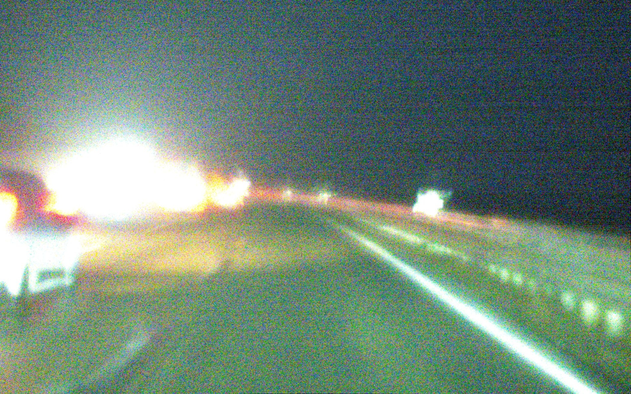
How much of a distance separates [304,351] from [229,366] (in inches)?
51.5

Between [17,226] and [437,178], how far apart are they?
578 inches

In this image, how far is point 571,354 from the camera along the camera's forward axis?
1065 centimetres

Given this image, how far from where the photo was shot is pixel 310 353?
34.2 ft

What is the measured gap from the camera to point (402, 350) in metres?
10.8

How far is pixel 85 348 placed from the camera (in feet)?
35.1

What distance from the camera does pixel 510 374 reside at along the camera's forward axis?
9.51m

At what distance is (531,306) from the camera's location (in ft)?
44.4

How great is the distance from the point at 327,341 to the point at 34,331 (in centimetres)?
310

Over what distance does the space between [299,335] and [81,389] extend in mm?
3732

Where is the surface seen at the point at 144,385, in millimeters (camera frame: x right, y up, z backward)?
(-1314, -1492, -8770)

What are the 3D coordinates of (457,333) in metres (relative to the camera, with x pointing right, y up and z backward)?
(1.54, -1.49, -12.03)

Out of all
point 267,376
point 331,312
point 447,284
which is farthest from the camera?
point 447,284

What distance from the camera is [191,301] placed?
15292 mm

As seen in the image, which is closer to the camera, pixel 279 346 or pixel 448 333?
pixel 279 346

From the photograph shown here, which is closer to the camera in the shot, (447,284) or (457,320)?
(457,320)

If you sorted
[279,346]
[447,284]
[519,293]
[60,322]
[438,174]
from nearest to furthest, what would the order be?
1. [279,346]
2. [60,322]
3. [519,293]
4. [447,284]
5. [438,174]

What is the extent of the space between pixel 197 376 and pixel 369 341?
252 centimetres

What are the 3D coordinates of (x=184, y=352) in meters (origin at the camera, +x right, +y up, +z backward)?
(-1.19, -1.47, -10.39)

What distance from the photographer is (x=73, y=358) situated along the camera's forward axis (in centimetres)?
1016

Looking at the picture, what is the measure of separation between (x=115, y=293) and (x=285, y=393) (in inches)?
314

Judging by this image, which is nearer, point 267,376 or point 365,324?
point 267,376

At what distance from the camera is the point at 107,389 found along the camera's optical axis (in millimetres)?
8361
